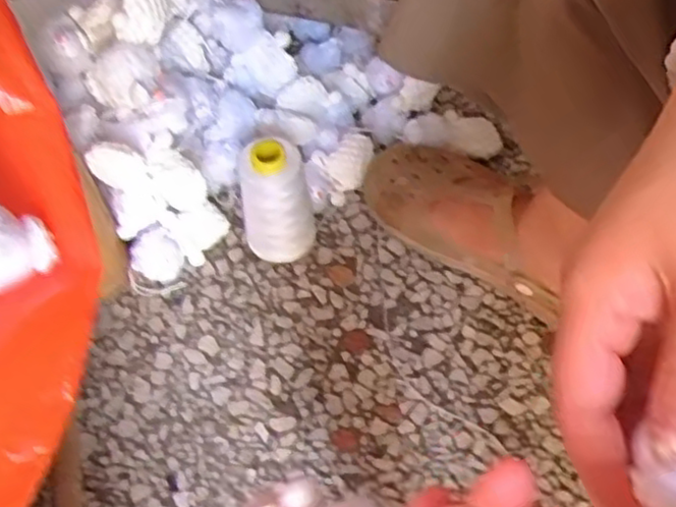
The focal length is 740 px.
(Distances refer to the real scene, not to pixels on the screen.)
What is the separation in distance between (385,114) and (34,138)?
452 mm

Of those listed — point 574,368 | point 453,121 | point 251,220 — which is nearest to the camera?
point 574,368

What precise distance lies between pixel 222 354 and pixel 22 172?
1.161 feet

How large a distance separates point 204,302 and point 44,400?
392 millimetres

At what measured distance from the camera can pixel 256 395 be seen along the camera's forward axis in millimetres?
552

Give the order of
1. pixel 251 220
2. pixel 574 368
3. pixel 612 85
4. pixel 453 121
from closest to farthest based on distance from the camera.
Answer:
pixel 574 368 < pixel 612 85 < pixel 251 220 < pixel 453 121

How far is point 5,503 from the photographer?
19.0 cm

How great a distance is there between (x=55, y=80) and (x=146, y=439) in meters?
0.279

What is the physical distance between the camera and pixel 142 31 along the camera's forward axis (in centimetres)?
53.9

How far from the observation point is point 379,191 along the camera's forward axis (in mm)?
604

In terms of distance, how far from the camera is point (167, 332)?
1.905 feet

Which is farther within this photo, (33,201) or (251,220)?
(251,220)

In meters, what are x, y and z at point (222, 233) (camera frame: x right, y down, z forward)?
(-0.097, -0.017, 0.622)

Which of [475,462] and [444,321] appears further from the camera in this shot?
[444,321]

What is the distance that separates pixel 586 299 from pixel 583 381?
0.025 meters

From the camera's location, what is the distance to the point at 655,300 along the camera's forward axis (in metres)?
0.206

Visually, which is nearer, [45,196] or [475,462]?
[45,196]

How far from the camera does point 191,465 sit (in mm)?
525

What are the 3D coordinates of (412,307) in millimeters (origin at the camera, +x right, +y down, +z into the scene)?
(60, 43, 589)

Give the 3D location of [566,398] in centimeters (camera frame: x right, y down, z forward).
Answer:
(6.8, 4.3, 21.9)

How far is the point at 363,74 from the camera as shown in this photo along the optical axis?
2.187 ft

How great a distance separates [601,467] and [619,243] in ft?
0.220

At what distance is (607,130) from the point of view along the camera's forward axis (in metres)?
0.413
